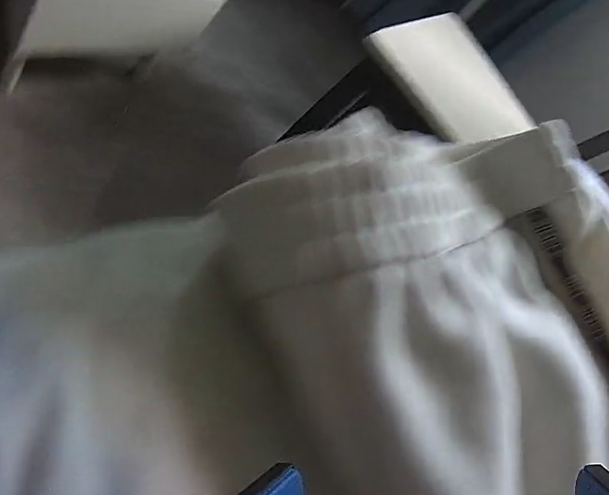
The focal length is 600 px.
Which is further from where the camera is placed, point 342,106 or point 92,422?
point 342,106

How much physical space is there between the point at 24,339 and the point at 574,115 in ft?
6.294

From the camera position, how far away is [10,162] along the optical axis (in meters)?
0.932

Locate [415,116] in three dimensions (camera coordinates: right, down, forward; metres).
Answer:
(0.178, -0.221, 0.970)

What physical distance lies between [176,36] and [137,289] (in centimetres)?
101.1

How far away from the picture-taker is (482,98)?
43.14 inches

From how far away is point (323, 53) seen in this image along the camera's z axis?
166.0cm

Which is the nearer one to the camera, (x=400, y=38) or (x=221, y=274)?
(x=221, y=274)

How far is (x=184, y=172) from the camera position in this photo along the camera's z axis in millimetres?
1152

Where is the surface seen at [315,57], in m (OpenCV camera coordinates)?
(0.012, -0.534, 1.627)

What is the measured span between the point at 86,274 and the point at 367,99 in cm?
87.3

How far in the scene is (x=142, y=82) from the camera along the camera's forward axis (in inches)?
47.20

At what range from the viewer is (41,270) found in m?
0.200

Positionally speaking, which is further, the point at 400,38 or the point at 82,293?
the point at 400,38

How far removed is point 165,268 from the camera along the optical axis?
0.749 feet

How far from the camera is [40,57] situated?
3.489 ft

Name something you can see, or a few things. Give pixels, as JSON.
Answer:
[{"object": "ribbed elastic waistband", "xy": [355, 196]}]

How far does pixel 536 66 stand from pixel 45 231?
1.622 m
